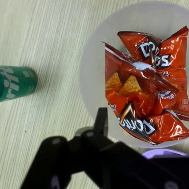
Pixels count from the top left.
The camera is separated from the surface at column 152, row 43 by 28 cm.
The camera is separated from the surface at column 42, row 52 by 38 cm.
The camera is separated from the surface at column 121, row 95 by 25 cm.
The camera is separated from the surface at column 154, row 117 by 23 cm.
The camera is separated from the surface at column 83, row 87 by 29 cm.
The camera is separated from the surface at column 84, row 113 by 38 cm.
